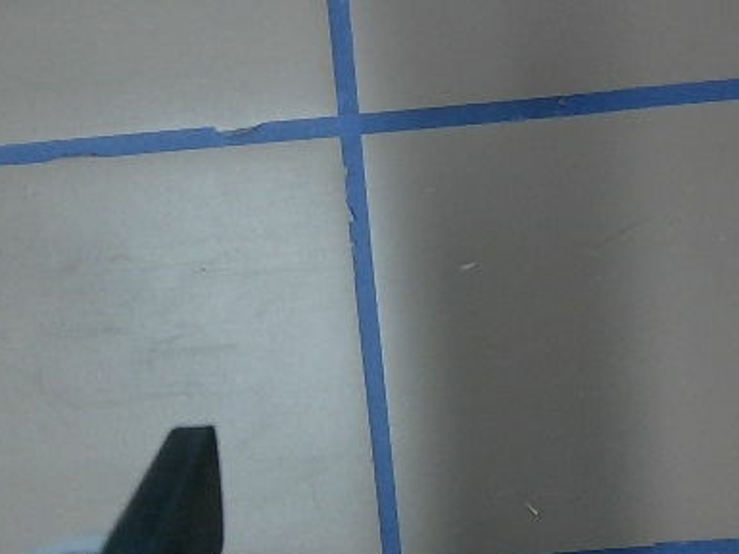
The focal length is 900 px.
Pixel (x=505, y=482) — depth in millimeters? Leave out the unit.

464

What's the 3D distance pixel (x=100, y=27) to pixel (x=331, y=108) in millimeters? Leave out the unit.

112

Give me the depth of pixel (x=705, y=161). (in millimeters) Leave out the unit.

415

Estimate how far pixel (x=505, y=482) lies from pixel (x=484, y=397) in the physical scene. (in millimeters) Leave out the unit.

48

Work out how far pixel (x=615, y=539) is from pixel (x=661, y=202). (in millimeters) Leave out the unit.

179

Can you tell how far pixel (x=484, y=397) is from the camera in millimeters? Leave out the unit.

453

